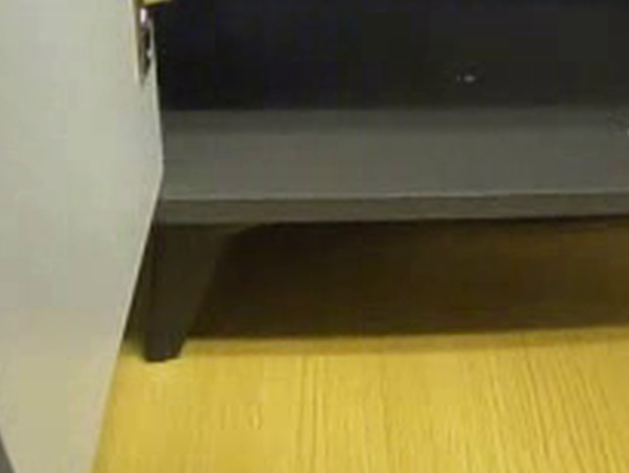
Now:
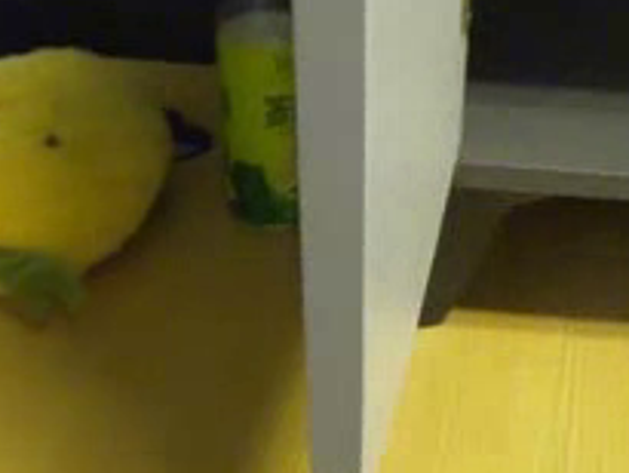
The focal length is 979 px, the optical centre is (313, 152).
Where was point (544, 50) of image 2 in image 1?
[255, 74]
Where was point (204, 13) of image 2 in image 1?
out of view
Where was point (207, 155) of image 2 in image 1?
out of view
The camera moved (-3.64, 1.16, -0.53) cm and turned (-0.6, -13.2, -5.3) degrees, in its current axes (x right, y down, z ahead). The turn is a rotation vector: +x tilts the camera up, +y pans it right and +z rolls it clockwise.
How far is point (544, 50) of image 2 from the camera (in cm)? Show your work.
Same point in image 1: (255, 74)
Lens distortion: too large to triangulate
Depth ≈ 56.1 cm
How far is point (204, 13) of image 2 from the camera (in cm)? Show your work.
Same point in image 1: out of view, so can't triangulate
Depth ≈ 86.5 cm
